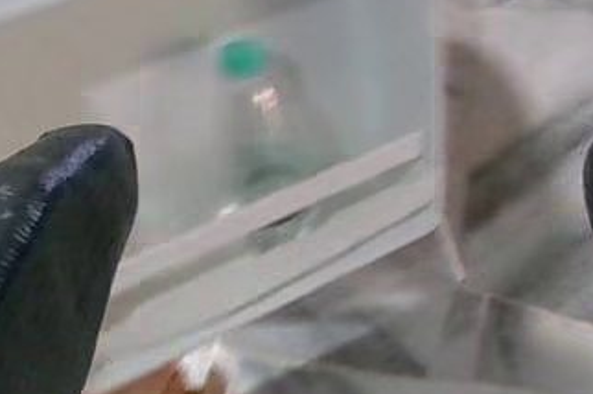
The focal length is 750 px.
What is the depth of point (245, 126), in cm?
60.9
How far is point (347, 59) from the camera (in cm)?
62.8
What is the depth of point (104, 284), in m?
0.09
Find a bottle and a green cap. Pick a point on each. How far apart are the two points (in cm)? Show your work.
Bottle: pixel (277, 144), depth: about 63.7 cm
Green cap: pixel (240, 56), depth: about 55.4 cm
Offset across the image: about 7.1 cm
Depth offset = 63.7 - 55.4 = 8.3 cm
Total distance = sqrt(offset across the image^2 + depth offset^2) = sqrt(7.1^2 + 8.3^2) = 10.9 cm
